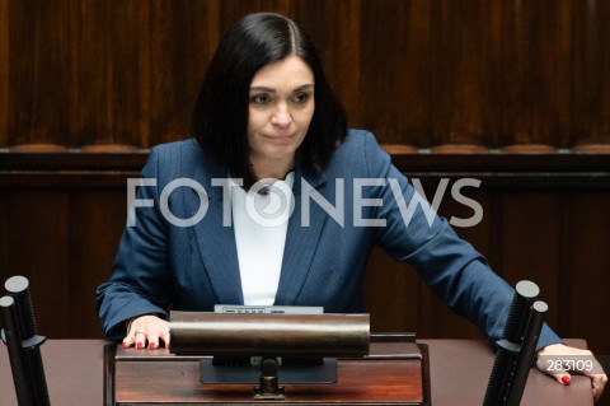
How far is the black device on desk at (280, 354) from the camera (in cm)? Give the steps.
Endpoints: (171, 349), (369, 349)
Real size ≈ 31.3 cm
Size in the image = 369 - 171 = 198 px
Focal length ≈ 5720 px
Distance from the camera = focal length * real size / size in the image = 5720 * 31.3 / 198 = 904.2 cm
